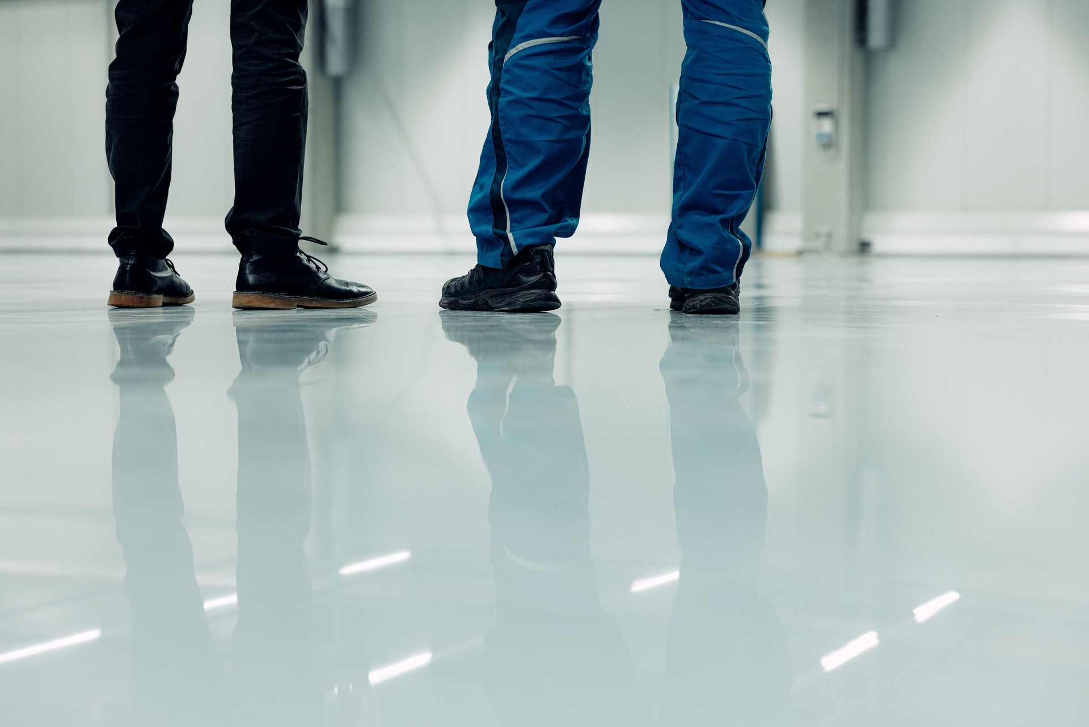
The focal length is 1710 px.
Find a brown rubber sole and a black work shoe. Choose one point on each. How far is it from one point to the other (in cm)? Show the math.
Brown rubber sole: pixel (294, 302), depth ~ 347.7 cm
Black work shoe: pixel (293, 282), depth ~ 344.0 cm
Gap in the image plane ~ 3.8 cm
Depth gap = 347.7 - 344.0 = 3.7 cm
Total distance = sqrt(gap in the image plane**2 + depth gap**2) = sqrt(3.8**2 + 3.7**2) = 5.3 cm
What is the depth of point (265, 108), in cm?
336.0
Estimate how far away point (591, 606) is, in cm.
167.1
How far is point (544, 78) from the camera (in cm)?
326.1
